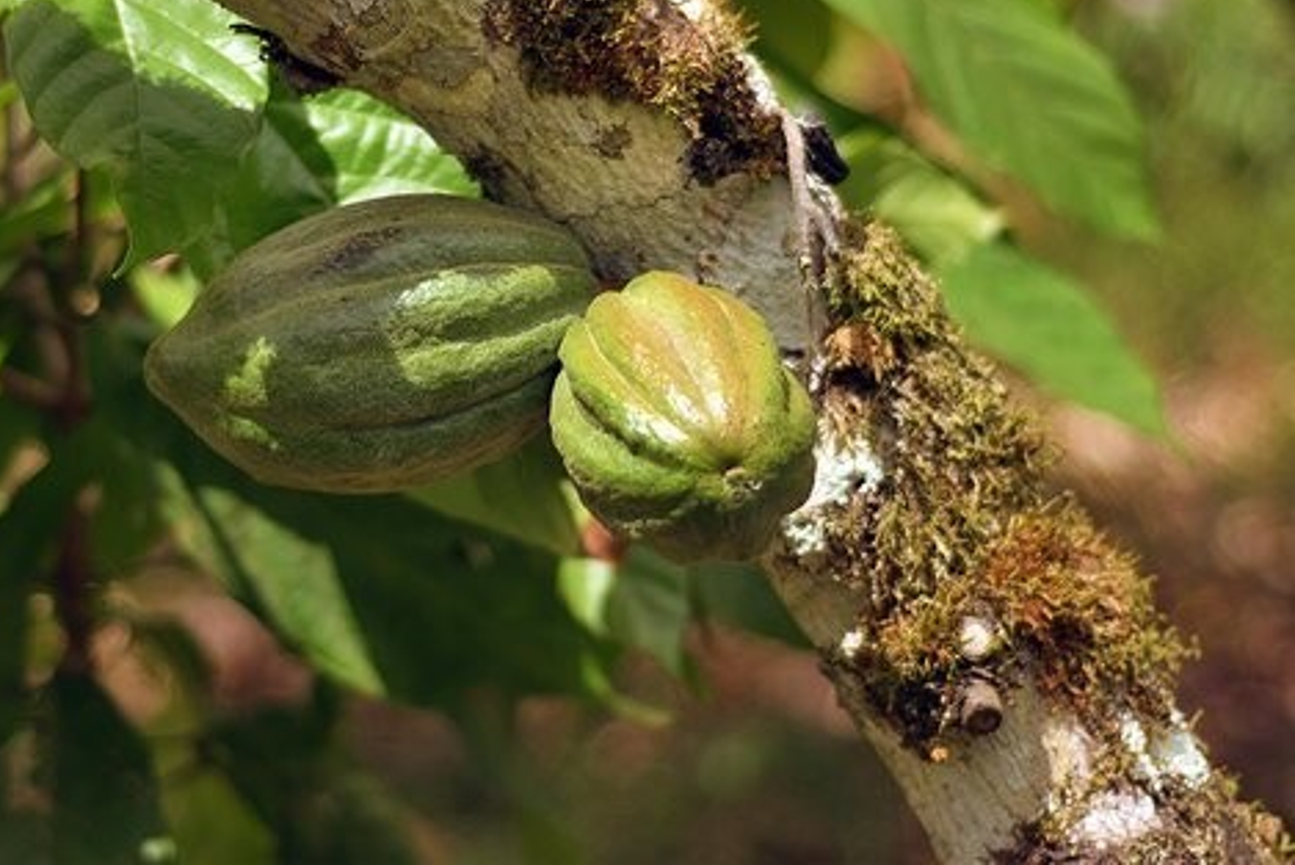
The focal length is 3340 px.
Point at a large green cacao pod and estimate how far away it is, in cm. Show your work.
Position in the image: (376, 341)
Edge pixels: (167, 402), (592, 286)
Apparent span = √((592 − 167)² + (402 − 286)²) = 441 px
Real span ≈ 14.9 cm
Depth = focal length × real span ÷ apparent span = 3340 × 14.9 ÷ 441 = 112.8 cm
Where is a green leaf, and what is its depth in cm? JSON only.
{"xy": [937, 17], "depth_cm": 151.5}
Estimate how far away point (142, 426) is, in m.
1.411
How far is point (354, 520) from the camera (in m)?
1.431
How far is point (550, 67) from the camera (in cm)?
114.7
